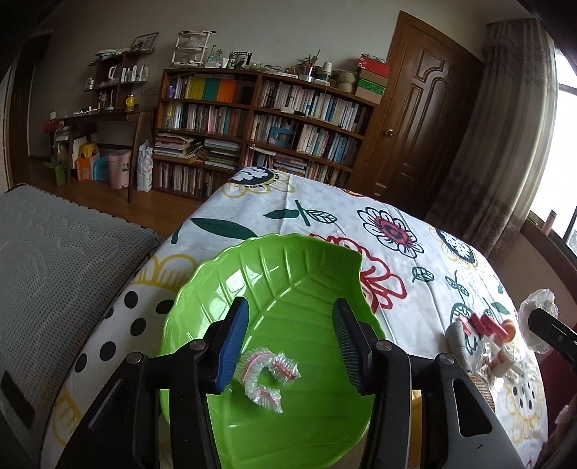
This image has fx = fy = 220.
Less than 3 m from the camera: is that where the point at 349,159 is? Answer yes or no. Yes.
Less than 0.3 m from the camera: is that where the point at 163,336 is? Answer yes or no. Yes.
Less than 0.6 m from the camera: is that where the point at 160,214 is? Answer yes or no. No.
Less than 4 m from the camera: is that where the point at 111,194 is? Answer yes or no. Yes.
Less than 0.4 m from the camera: is that where the point at 267,275 is? Answer yes or no. Yes.
